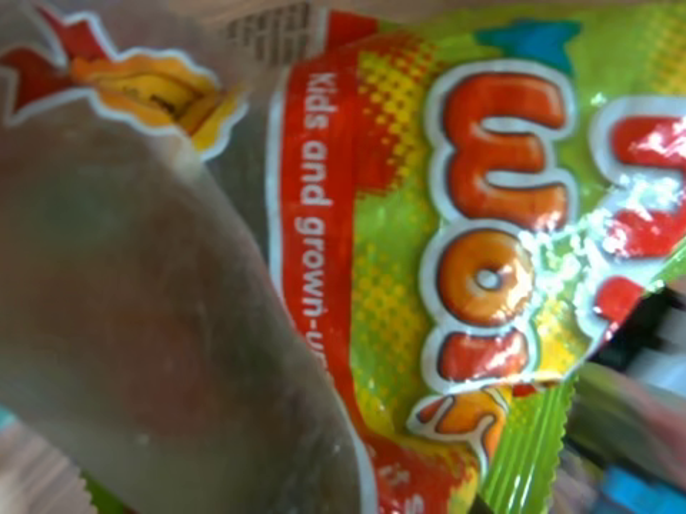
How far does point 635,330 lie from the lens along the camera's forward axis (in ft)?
1.224

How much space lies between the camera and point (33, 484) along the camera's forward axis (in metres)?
0.225

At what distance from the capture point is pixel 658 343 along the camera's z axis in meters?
0.366

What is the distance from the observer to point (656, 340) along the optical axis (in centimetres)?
36.7

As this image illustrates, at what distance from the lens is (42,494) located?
0.758 feet

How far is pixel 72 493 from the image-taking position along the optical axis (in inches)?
9.59

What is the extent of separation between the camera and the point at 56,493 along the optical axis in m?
0.236
